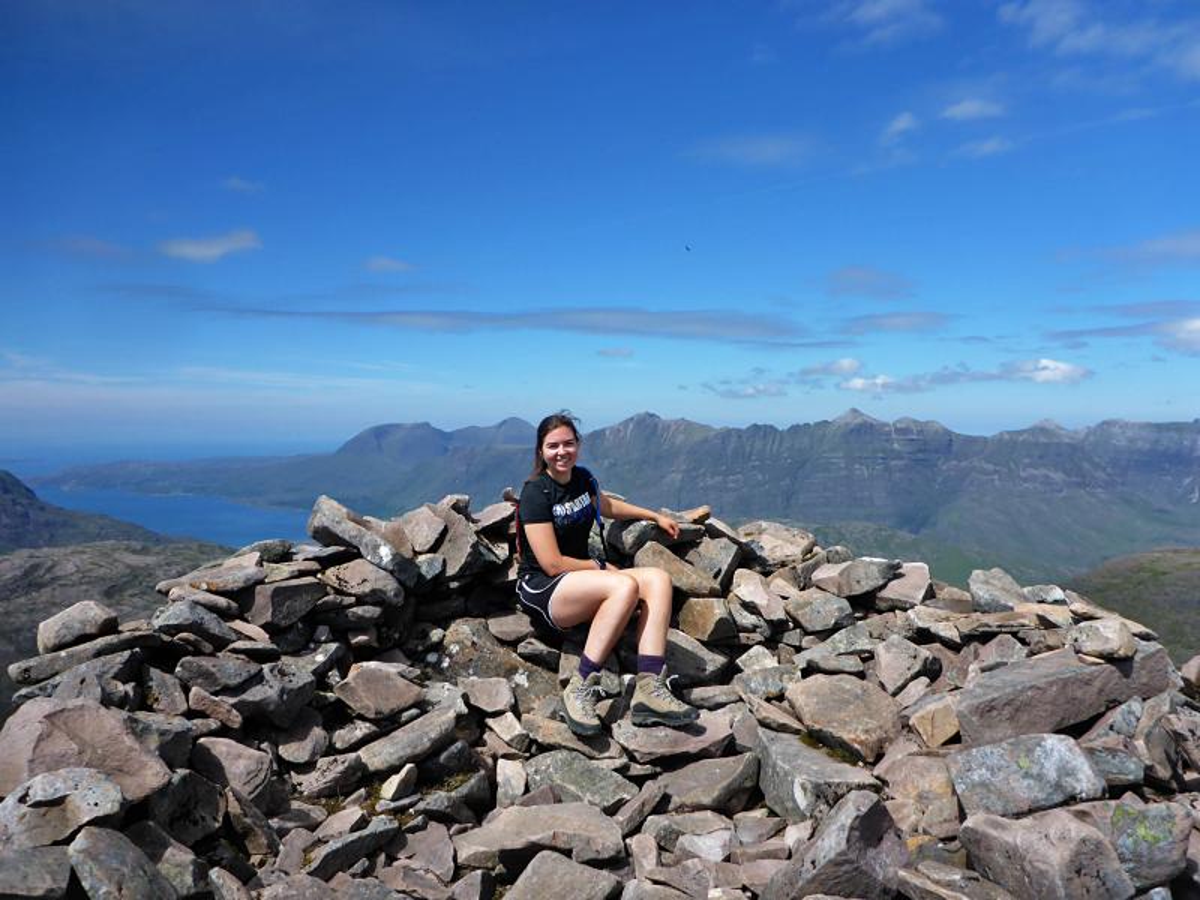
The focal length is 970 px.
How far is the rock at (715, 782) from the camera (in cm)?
285.0
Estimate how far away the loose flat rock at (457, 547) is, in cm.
385.0
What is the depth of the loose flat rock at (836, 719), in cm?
312.0
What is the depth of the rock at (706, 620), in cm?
350.0
